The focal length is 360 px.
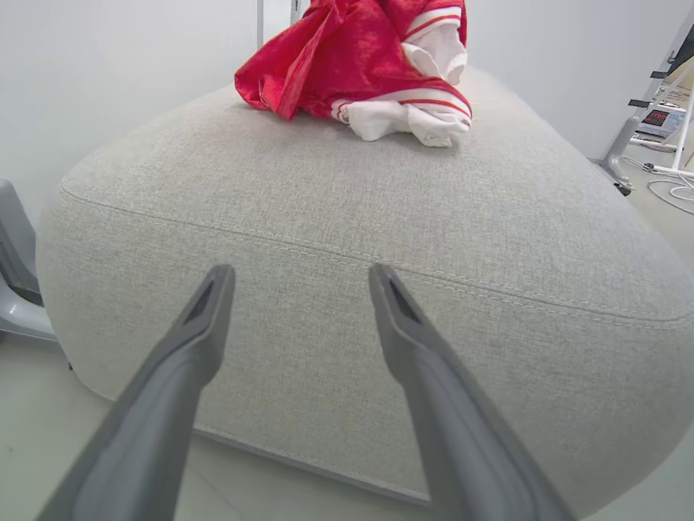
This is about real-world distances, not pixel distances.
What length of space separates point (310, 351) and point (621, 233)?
0.238 m

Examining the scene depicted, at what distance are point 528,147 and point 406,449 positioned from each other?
295 mm

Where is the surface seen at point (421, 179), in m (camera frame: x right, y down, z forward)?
(0.057, -0.063, 0.280)

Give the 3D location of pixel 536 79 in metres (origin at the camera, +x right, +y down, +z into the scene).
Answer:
(0.612, -0.588, 1.177)

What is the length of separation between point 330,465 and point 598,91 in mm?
1399

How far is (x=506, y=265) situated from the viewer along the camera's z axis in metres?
0.234

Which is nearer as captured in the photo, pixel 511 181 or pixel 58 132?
pixel 511 181

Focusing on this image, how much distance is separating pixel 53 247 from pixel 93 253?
50 mm

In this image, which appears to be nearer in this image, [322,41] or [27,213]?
[322,41]

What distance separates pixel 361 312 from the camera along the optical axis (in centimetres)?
23.1

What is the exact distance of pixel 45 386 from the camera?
45.2 centimetres

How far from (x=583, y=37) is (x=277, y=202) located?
1308mm

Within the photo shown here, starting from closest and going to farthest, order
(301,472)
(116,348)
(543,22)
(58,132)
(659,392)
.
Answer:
(659,392)
(116,348)
(301,472)
(58,132)
(543,22)

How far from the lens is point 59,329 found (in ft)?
0.996

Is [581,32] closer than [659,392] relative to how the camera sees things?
No

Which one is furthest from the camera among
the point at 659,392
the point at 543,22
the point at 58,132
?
the point at 543,22

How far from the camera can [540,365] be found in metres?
0.226

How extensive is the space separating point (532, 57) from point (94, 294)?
1357 mm

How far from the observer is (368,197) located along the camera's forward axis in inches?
10.16

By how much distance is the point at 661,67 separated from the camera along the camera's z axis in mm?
1113

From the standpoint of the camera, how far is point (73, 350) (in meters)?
0.313

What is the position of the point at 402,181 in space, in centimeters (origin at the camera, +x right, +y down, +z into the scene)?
(4.1, -6.0, 27.5)

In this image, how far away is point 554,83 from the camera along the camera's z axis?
117.8 centimetres
